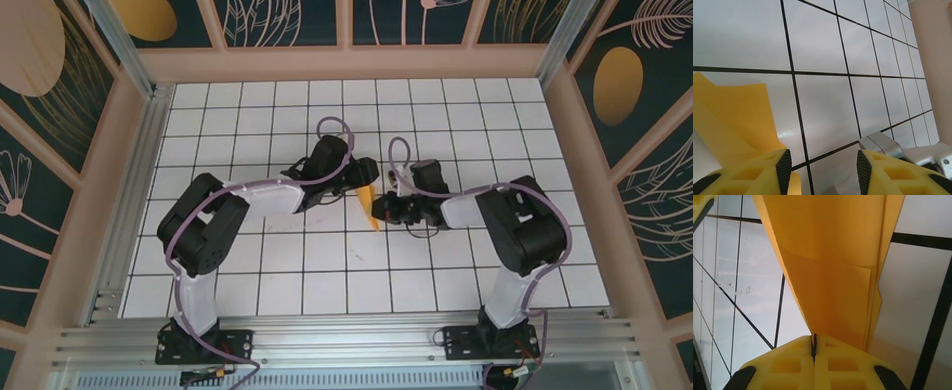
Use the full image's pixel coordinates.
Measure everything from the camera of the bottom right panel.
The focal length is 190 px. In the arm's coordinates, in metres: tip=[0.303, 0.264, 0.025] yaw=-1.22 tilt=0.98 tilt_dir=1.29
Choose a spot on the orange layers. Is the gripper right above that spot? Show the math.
Orange layers: pixel (834, 255)
Going straight down, the gripper lands at: (835, 340)
Error right in the picture: about 0.012 m
Error up in the picture: about 0.044 m
Picture right, in the arm's axes = (cos(yaw), sin(yaw)) = (cos(-1.22), sin(-1.22)) = (0.344, -0.939)
Picture up, in the arm's axes = (-sin(yaw), cos(yaw)) = (0.939, 0.344)
Move = error right * picture right + error up * picture up = 0.012 * (0.344, -0.939) + 0.044 * (0.939, 0.344) = (0.045, 0.004) m
New position = tip + move = (0.303, 0.264) + (0.045, 0.004) = (0.348, 0.268) m
Distance to move = sqrt(0.045^2 + 0.004^2) = 0.045 m
Lined up (within 0.02 m)? 0.045 >= 0.02, so no
